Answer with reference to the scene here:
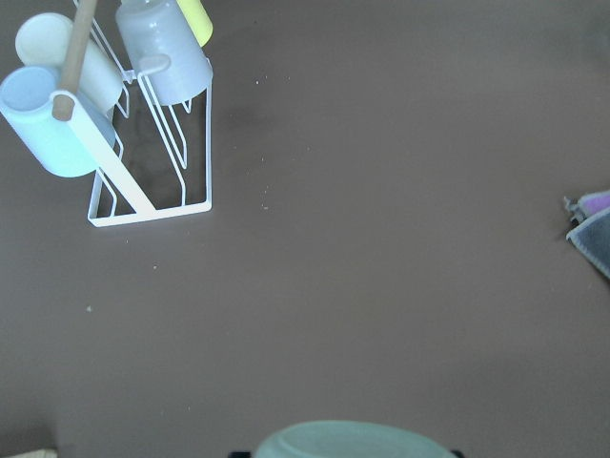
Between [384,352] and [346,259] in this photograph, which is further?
[346,259]

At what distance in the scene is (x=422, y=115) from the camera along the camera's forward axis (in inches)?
20.10

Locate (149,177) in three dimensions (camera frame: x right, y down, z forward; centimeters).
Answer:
(-18.1, -5.7, 50.8)

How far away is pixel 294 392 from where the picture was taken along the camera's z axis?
37.6cm

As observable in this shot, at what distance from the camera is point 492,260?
0.416 metres

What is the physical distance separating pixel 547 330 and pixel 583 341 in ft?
0.095

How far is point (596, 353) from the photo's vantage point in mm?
366

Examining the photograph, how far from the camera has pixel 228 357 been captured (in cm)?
39.7

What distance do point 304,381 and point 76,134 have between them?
0.909 ft

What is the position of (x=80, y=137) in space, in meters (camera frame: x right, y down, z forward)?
(-0.184, -0.073, 0.358)

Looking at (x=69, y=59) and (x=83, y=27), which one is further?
(x=83, y=27)

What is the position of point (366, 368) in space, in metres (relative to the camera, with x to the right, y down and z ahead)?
(0.052, 0.122, 0.380)

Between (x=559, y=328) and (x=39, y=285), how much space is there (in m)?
0.498

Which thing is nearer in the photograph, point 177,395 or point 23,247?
point 177,395

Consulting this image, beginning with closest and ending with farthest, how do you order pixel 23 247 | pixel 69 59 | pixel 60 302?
pixel 69 59
pixel 60 302
pixel 23 247

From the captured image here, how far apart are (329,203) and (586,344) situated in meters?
0.263

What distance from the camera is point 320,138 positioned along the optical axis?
0.510 m

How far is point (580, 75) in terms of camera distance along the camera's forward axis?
51.5 cm

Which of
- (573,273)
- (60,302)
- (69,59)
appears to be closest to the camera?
(69,59)

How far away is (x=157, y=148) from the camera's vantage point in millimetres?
529

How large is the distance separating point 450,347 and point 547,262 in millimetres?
125

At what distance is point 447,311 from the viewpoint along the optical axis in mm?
397

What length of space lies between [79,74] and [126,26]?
7.8 centimetres
